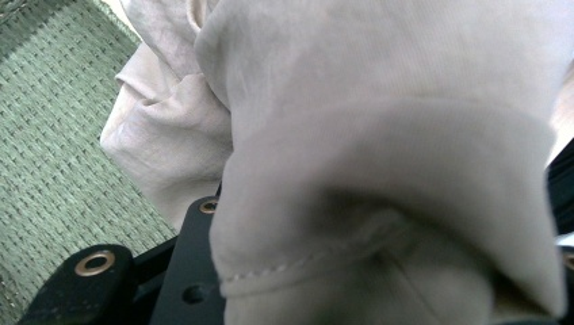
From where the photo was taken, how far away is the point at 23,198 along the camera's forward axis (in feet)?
1.005

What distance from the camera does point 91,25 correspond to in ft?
1.112

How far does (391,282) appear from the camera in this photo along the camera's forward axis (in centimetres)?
5.3

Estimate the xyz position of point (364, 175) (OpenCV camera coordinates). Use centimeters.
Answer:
(1.4, 0.2, 5.3)

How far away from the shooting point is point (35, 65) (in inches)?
13.11

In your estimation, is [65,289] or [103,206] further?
[103,206]

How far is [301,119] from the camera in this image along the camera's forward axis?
0.202ft

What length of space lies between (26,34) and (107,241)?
0.852ft

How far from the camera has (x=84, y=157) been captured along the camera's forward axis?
0.318 metres

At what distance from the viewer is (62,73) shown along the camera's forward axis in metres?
0.333

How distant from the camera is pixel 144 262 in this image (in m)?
0.077

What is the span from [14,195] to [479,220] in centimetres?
41.1

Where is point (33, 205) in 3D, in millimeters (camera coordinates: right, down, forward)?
(-266, 44, 305)

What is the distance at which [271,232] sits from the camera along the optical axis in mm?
57

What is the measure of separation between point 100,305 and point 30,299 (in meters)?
0.337

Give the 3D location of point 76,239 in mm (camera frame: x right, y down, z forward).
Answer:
(-217, 78, 300)

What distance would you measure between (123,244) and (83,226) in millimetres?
46

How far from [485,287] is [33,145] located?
41.2 cm

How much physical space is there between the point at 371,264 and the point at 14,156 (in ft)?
1.331

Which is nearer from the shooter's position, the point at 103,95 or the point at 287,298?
the point at 287,298

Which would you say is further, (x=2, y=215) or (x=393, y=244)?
(x=2, y=215)
